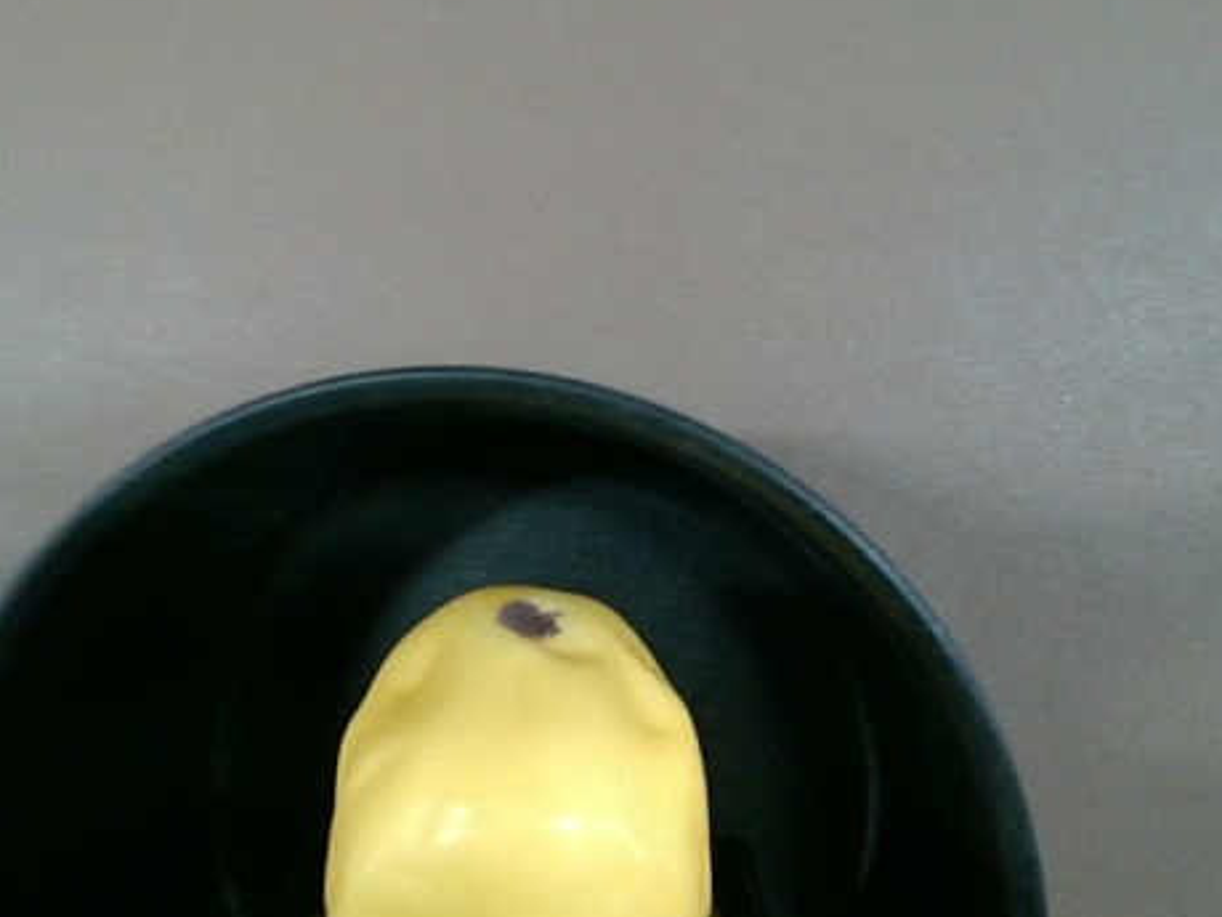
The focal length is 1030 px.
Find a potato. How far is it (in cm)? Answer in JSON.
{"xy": [516, 873], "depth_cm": 11.7}
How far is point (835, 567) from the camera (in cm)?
14.4
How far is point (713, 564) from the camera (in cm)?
21.7
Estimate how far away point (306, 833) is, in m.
0.226
